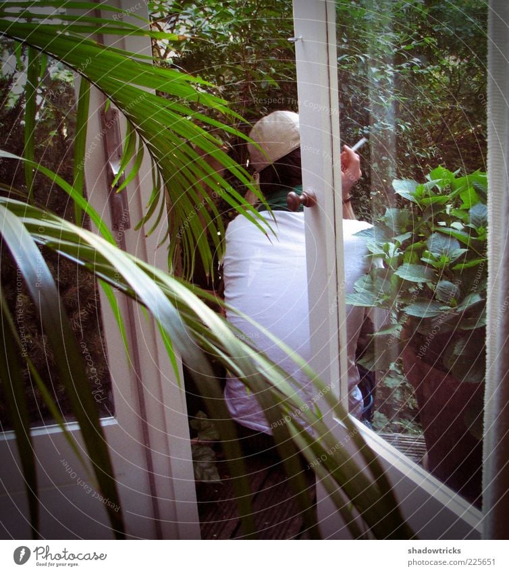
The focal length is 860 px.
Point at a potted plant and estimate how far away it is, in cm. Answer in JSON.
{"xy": [435, 312], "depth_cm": 220.6}
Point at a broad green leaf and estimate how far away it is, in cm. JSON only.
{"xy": [414, 273], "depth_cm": 225.7}
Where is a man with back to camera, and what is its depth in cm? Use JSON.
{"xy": [285, 267], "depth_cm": 246.6}
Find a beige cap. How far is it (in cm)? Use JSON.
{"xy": [273, 138], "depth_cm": 227.0}
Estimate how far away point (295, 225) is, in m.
2.462
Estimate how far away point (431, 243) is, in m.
2.199
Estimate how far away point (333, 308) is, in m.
2.512
